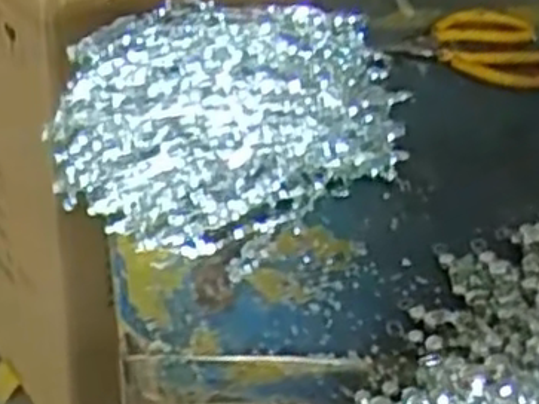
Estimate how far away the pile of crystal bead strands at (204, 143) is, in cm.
58.3
